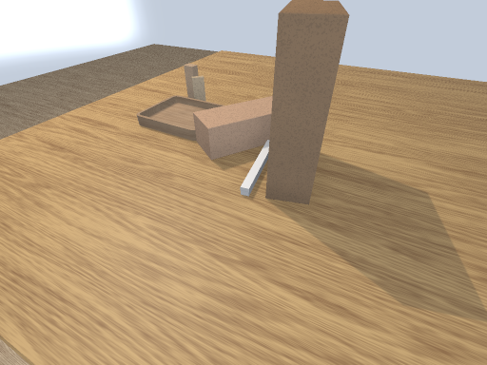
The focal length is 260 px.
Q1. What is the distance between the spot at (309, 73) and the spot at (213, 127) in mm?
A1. 206

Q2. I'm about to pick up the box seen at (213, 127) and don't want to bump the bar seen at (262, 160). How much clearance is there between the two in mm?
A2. 6

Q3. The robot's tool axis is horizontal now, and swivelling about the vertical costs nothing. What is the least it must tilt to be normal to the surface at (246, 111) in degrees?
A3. 90

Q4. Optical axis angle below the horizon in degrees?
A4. 39

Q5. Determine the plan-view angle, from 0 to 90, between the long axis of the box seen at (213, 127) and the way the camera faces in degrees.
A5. 62

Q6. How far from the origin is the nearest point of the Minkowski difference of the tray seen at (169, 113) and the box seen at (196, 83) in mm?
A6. 9

